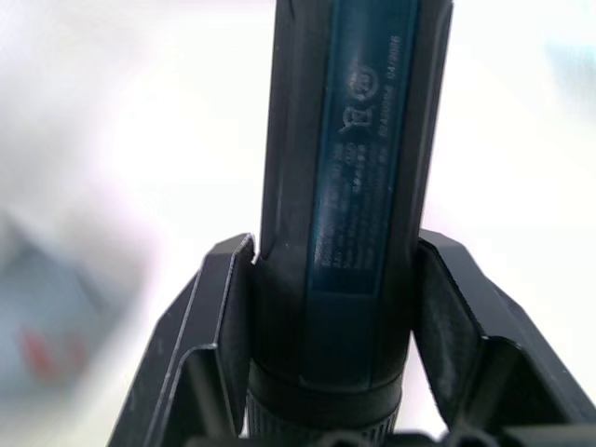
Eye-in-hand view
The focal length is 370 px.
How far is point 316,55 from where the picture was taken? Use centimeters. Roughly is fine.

6 cm

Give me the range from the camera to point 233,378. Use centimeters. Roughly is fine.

7 cm

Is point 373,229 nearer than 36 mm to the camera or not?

nope

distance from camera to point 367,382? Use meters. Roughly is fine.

0.08 m

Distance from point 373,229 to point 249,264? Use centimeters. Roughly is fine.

3 cm

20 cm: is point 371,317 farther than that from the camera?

nope

